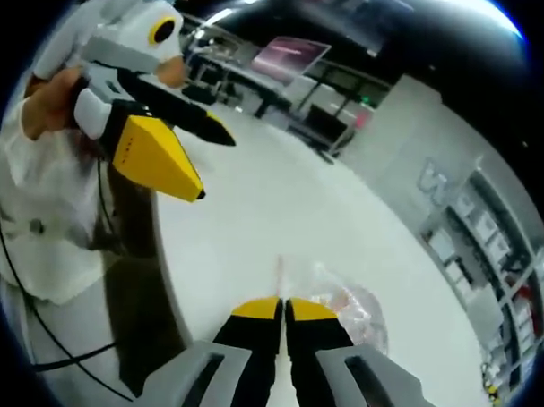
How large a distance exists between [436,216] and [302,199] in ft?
8.791

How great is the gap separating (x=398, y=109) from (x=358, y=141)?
87.6 cm

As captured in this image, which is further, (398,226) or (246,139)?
(398,226)

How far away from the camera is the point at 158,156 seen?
0.064m

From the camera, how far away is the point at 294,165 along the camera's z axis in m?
0.417

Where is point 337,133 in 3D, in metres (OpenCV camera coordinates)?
(1.021, -1.112, 2.735)

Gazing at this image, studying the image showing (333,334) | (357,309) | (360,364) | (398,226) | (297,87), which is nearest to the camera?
(360,364)

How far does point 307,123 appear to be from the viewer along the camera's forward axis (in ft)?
8.142

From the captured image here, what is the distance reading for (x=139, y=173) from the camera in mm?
64

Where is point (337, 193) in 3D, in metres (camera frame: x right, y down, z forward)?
(0.162, -0.025, 0.452)

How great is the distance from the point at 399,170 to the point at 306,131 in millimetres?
1455

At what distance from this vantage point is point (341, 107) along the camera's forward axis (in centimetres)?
340.4

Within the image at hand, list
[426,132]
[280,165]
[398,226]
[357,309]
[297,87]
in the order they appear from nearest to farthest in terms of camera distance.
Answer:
[357,309], [280,165], [398,226], [426,132], [297,87]

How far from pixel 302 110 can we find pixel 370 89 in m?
1.656

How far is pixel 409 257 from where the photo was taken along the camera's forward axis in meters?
0.452

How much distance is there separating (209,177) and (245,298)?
13.3cm

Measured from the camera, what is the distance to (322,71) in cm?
357.7

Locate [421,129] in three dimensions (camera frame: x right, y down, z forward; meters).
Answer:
(2.154, -1.116, 1.968)

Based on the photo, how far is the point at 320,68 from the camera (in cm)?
359.0

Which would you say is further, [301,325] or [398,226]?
[398,226]

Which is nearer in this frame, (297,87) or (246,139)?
(246,139)

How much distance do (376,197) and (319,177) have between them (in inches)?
26.71

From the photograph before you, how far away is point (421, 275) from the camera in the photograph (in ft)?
1.318
